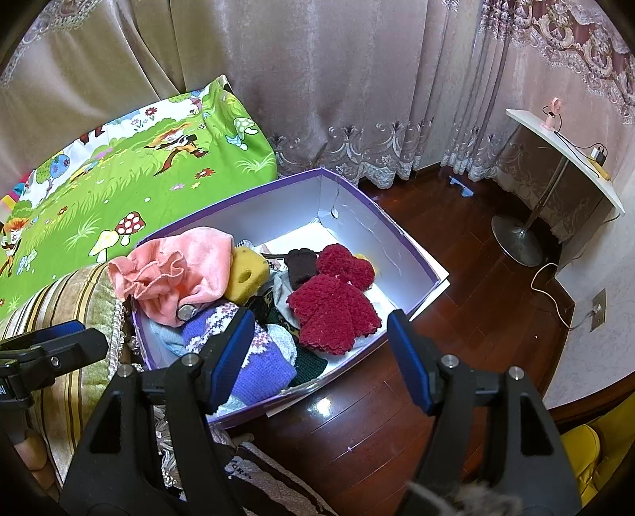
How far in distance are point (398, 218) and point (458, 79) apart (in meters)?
0.887

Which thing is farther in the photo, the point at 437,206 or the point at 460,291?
the point at 437,206

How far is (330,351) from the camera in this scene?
0.814 feet

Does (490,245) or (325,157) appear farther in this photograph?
(490,245)

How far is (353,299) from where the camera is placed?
27.5cm

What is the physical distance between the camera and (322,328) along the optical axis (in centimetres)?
25.4

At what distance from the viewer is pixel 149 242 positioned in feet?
0.745

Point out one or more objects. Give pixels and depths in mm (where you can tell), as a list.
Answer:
- wall socket [597, 310]
- white side table [566, 153]
- purple box [401, 234]: 279 mm
- green cartoon-print sheet [131, 171]: 382 mm
- yellow sponge [248, 274]: 273 mm
- peach cloth [179, 270]: 206 mm

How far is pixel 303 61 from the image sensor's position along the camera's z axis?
60.1 cm

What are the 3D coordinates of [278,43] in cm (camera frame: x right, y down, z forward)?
(-12.3, -59.3, 52.5)

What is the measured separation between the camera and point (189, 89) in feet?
1.957

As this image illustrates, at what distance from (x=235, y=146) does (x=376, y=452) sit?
929 millimetres

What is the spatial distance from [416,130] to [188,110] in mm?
969

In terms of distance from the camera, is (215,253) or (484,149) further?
(484,149)

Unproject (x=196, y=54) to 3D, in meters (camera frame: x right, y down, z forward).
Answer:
(-0.372, -0.574, 0.486)

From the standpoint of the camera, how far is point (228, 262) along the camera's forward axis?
246 mm

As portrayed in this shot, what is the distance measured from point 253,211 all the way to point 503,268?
4.091ft

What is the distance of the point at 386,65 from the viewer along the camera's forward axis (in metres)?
0.675
